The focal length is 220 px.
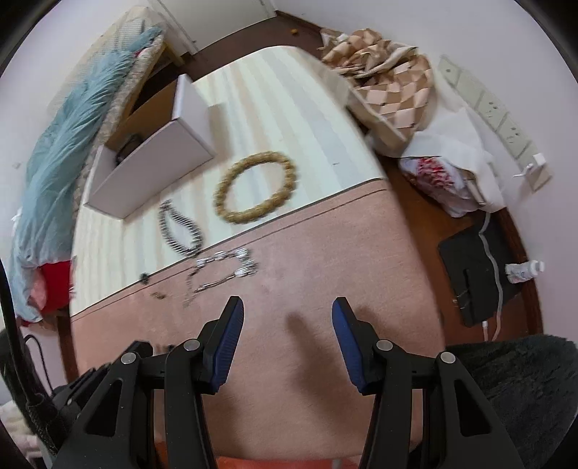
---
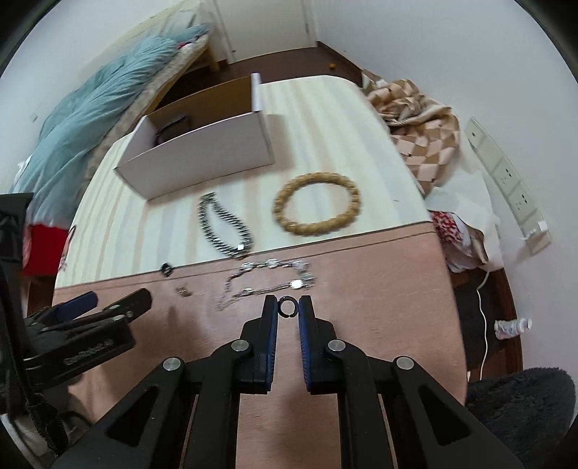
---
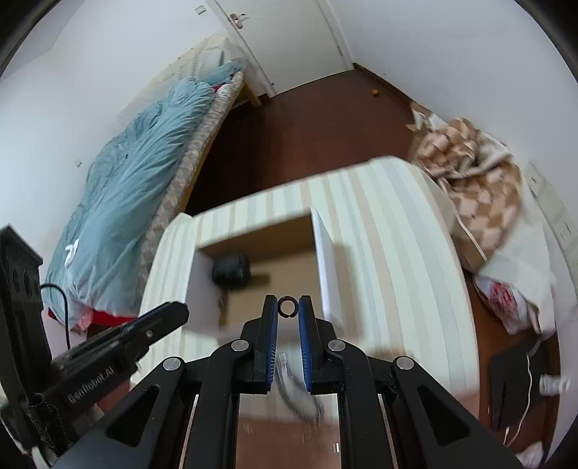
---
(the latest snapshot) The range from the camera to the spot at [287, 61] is 160.3 cm.
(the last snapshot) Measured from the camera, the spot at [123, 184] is 52.7 cm away.
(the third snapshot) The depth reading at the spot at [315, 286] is 26.9 cm.
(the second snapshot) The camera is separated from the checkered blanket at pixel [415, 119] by 52.8 cm.
